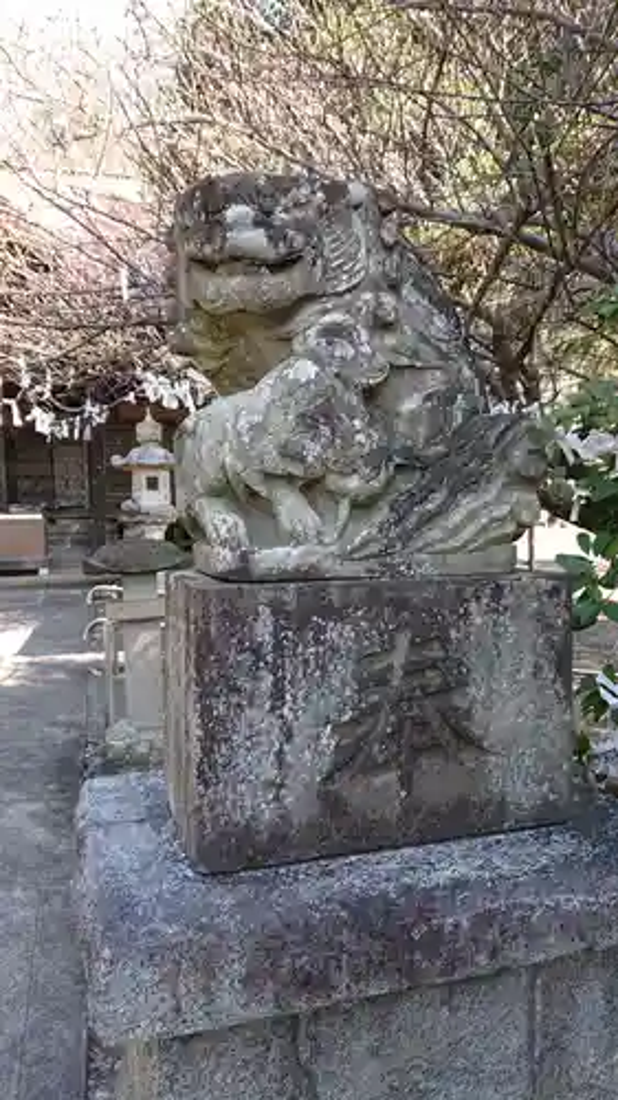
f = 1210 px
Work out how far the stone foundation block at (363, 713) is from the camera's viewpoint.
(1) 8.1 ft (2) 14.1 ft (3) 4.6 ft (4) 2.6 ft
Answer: 1
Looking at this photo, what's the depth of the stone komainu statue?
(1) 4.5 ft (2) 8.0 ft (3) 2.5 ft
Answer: 2
